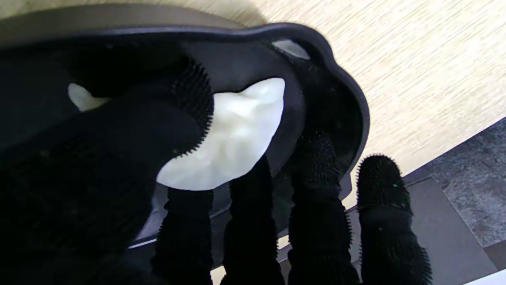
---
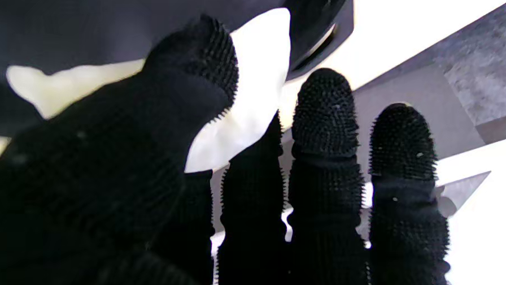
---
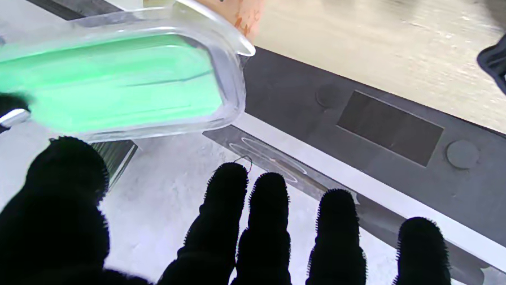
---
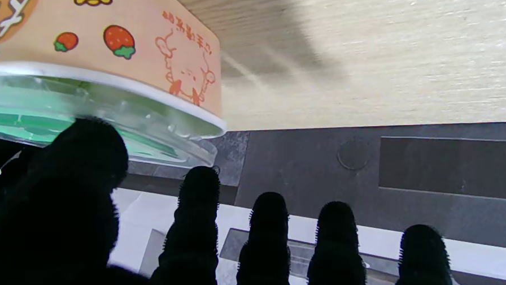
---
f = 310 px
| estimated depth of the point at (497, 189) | 12.0 inches |
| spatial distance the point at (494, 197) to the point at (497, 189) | 0.3 inches |
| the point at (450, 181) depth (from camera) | 12.5 inches |
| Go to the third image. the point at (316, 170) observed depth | 17.1 inches |
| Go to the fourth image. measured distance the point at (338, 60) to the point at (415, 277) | 5.0 inches |
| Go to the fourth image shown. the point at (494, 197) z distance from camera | 12.0 inches |
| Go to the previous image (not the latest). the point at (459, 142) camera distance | 16.0 inches |
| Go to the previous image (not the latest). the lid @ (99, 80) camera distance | 6.7 inches |
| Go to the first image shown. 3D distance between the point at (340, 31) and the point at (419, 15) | 1.8 inches |
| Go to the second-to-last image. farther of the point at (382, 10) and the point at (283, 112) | the point at (283, 112) |
